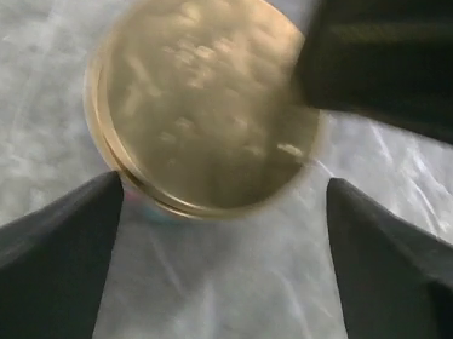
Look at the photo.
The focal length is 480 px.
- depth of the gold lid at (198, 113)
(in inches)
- Around 6.1 inches
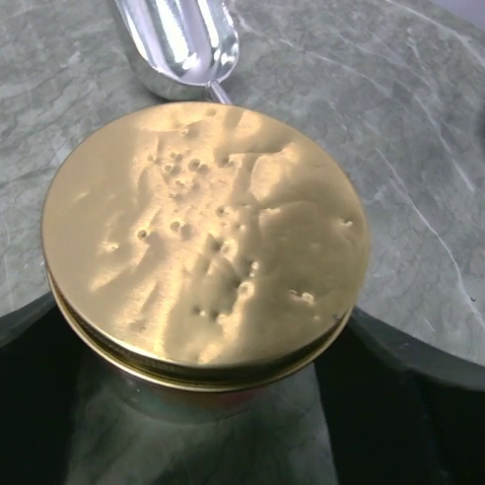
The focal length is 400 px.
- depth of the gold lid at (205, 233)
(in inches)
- Around 3.6 inches
